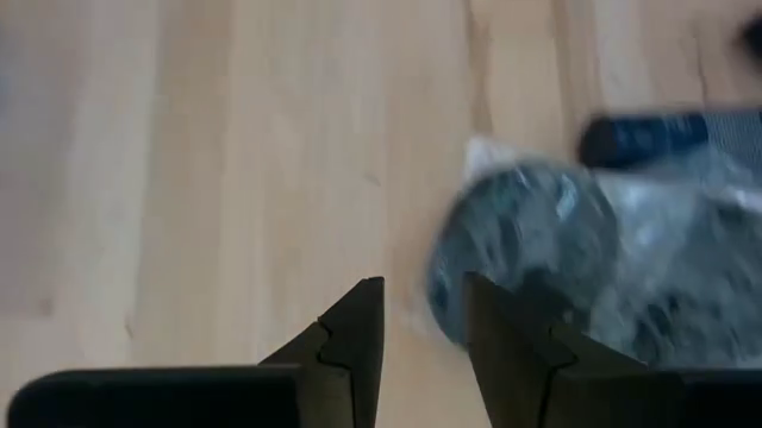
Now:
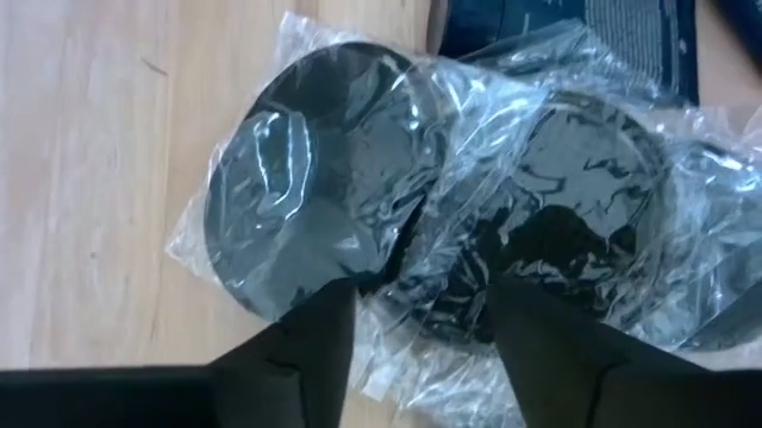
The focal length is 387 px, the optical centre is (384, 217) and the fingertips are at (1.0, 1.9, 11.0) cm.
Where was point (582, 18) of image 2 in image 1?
[709, 141]
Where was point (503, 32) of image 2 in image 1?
[652, 152]
